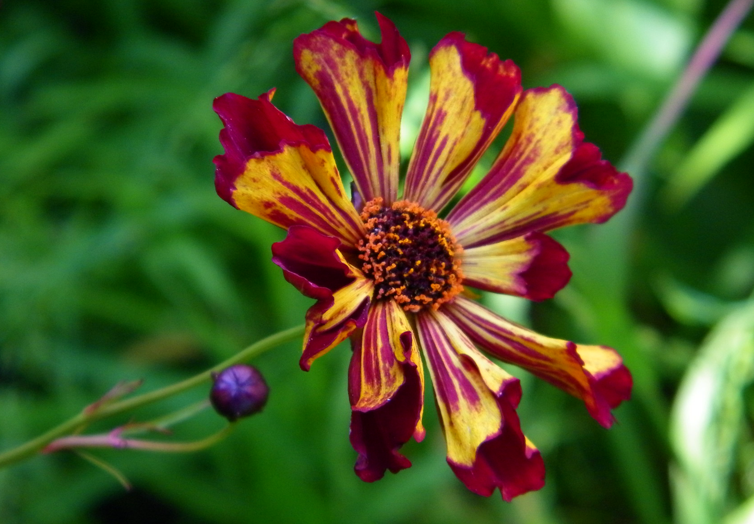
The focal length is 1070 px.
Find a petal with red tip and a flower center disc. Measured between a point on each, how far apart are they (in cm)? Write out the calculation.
Petal with red tip: pixel (479, 412), depth ≈ 9.1 cm
Flower center disc: pixel (410, 254), depth ≈ 9.6 cm
Offset across the image ≈ 1.5 cm
Depth offset = 9.6 - 9.1 = 0.5 cm
Total distance = √(offset across the image² + depth offset²) = √(1.5² + 0.5²) = 1.6 cm
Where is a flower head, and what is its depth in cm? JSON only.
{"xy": [425, 251], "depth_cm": 9.7}
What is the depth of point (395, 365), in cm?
8.7
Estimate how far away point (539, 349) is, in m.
0.09
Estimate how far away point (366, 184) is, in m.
0.10
